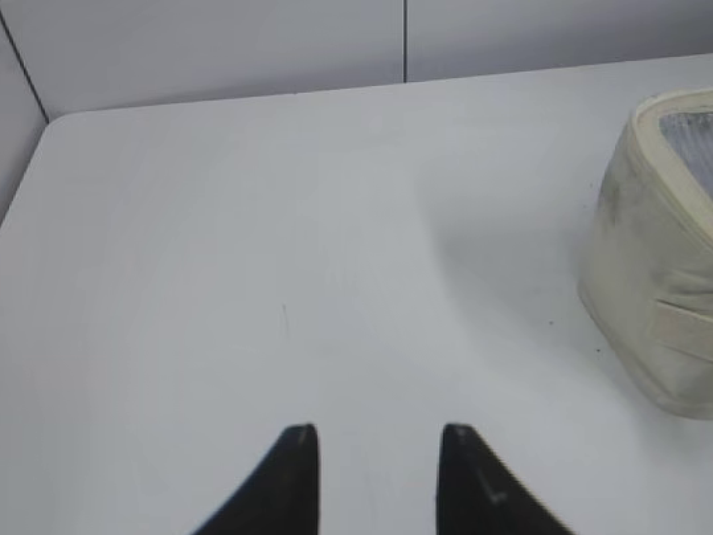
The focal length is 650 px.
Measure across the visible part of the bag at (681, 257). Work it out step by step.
True span ≈ 19.4 cm
Edges: (681, 92), (681, 416)
Span in pixels = 416 - 92 = 324 px
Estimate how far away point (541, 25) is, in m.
0.738
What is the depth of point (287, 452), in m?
0.103
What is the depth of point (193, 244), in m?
0.542
